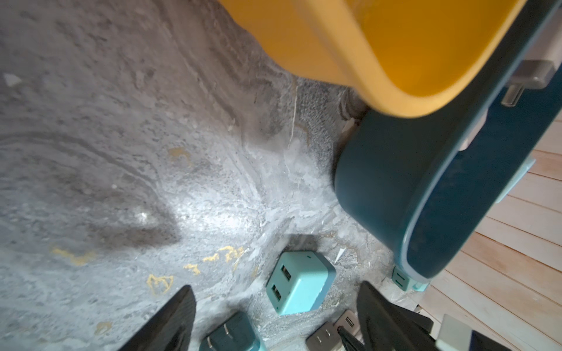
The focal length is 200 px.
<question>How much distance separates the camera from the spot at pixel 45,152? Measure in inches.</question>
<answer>The depth is 2.8in.</answer>
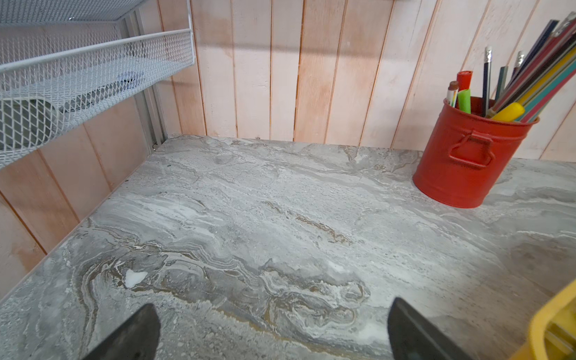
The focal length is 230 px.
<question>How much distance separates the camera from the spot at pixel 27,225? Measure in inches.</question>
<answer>The depth is 10.0in.</answer>
